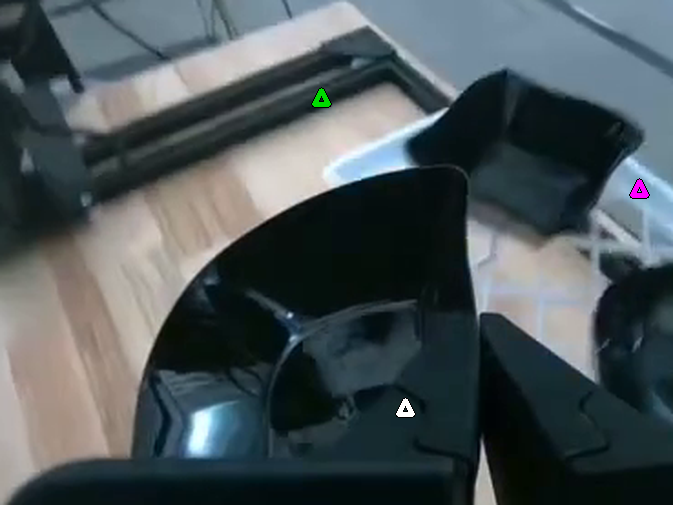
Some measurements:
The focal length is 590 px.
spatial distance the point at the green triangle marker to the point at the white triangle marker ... 547 mm
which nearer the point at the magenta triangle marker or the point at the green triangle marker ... the point at the magenta triangle marker
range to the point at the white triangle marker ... 70 mm
